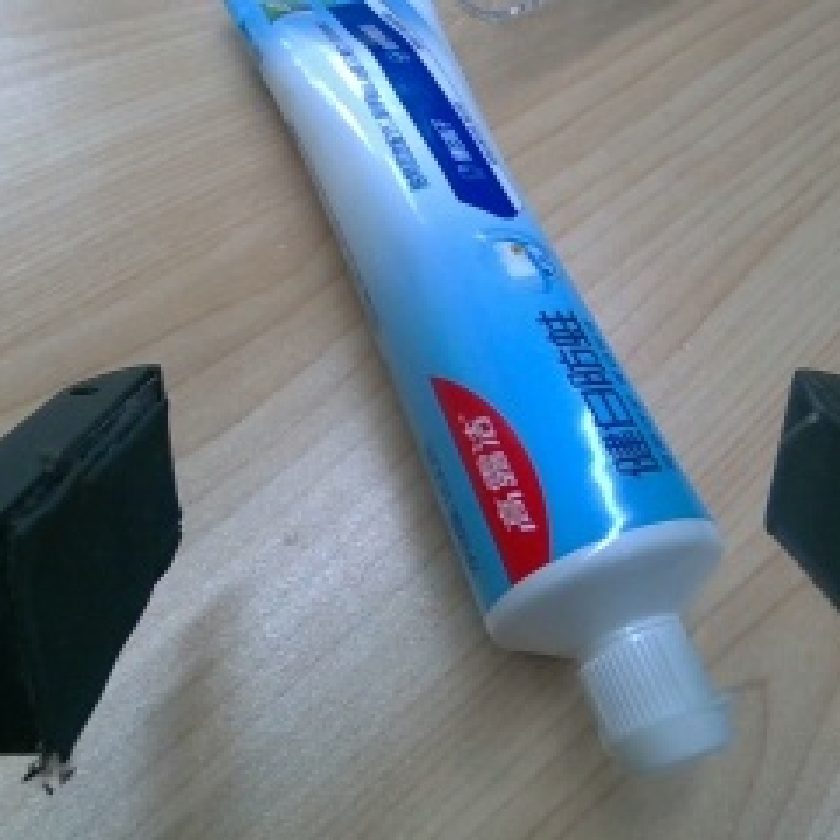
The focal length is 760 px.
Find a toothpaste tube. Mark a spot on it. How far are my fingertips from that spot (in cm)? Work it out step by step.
Where the fingertips would meet: at (494, 433), depth ≈ 11.2 cm
Toothpaste tube: at (484, 330), depth ≈ 12.3 cm
Ahead = object depth - fingertip depth = 12.3 - 11.2 = 1.1 cm
Right of the fingertips ≈ -0.1 cm
Down from the fingertips ≈ -1.6 cm
Straight-line distance = √(ahead² + right² + down²) = √(1.1² + (-0.1)² + (-1.6)²) = 1.9 cm
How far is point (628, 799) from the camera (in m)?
0.12
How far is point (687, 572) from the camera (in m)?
0.11
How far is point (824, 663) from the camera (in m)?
0.14
